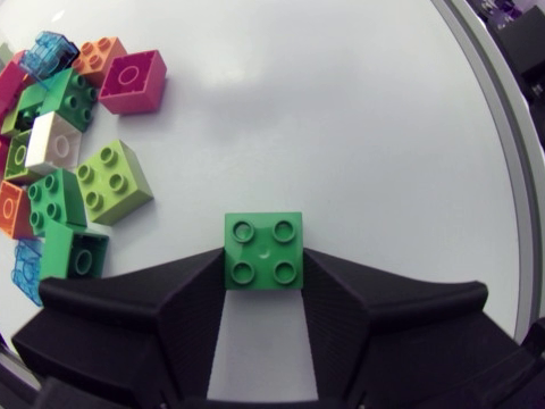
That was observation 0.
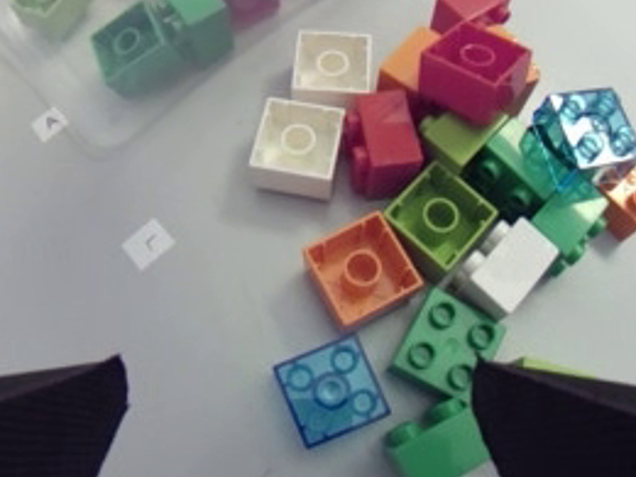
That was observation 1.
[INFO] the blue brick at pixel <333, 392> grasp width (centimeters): 3.1
